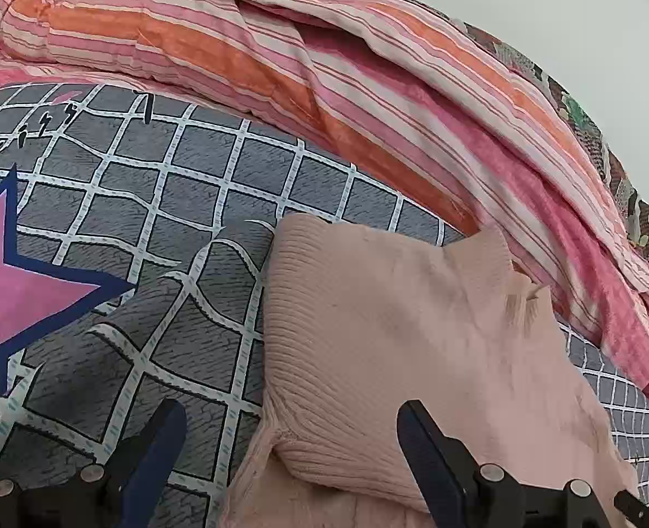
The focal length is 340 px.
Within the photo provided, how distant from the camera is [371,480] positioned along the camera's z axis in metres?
0.110

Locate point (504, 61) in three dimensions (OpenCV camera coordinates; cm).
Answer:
(22.3, -25.7, 31.9)

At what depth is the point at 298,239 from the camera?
0.170m

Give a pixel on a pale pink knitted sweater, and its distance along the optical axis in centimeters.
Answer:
(407,330), 18.2 centimeters

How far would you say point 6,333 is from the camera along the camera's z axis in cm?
8.9

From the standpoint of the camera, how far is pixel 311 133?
28.5 cm

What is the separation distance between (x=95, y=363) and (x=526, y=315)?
12.21 inches

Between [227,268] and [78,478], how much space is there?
11.7 cm

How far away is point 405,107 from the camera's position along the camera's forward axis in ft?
0.883

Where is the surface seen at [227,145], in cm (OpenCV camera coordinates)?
(-6.3, -8.2, 21.4)

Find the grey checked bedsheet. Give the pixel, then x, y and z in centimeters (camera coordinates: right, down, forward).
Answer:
(165, 218), at (-9.3, -2.9, 18.4)

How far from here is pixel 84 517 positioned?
0.042m

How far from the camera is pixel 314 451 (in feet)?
0.354

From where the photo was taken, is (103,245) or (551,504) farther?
(103,245)

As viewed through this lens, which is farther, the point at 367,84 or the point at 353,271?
the point at 367,84

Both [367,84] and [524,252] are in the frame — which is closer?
[367,84]

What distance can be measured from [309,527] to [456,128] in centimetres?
30.6

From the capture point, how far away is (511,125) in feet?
0.858

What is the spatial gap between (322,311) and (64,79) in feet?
1.254
